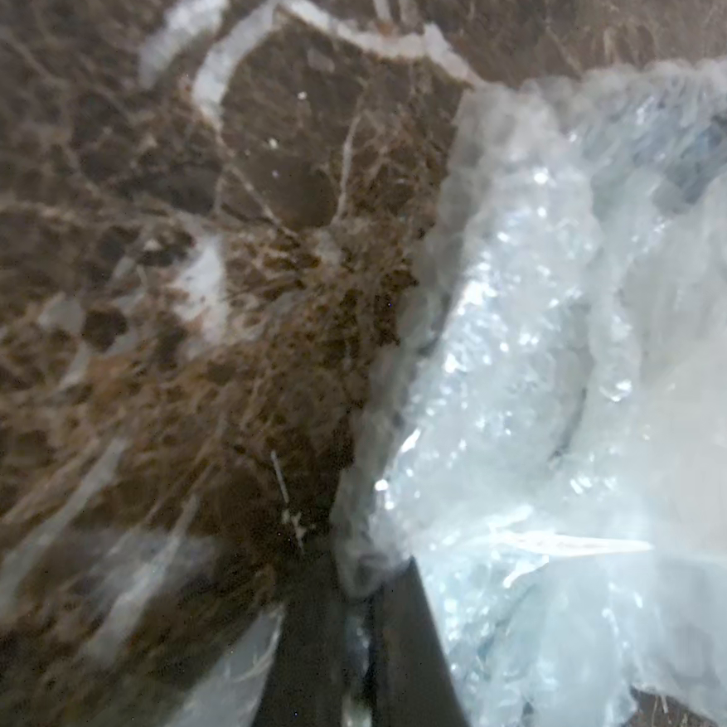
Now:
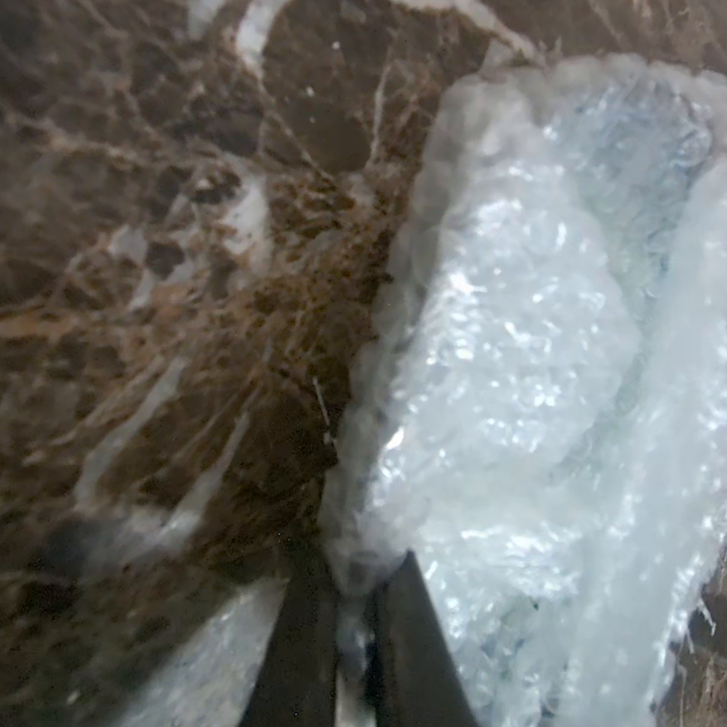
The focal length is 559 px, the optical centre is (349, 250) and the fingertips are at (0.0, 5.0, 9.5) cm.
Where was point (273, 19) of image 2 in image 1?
[233, 67]
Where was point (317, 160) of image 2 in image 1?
[279, 216]
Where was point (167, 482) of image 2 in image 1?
[101, 581]
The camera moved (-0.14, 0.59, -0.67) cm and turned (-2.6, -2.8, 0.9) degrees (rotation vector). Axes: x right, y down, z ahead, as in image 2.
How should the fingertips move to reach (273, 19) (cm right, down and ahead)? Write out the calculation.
Same point in image 1: (233, 67)
Lens distortion: small, but non-square pixels can throw off triangulation
Estimated depth ~ 9.4 cm
Right of the camera ~ -1.3 cm
Down from the camera ~ -3.6 cm
Offset = (right, down, depth) - fingertips = (-1.3, -3.6, 9.4) - (0.0, 5.0, 9.5) = (-1.3, -8.6, -0.1) cm
Is that point where the fingertips would close? no
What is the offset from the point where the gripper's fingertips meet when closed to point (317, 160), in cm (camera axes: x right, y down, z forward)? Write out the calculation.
Same point in image 1: (279, 216)
Lens distortion: small, but non-square pixels can throw off triangulation
Estimated depth ~ 10.1 cm
Right of the camera = (x - centre x) * depth / focal length = (317 - 349) * 10.1 / 559 = -0.6 cm
Down from the camera = (y - centre y) * depth / focal length = (160 - 250) * 10.1 / 559 = -1.6 cm
Offset = (right, down, depth) - fingertips = (-0.6, -1.6, 10.1) - (0.0, 5.0, 9.5) = (-0.6, -6.6, 0.6) cm
Is that point where the fingertips would close? no
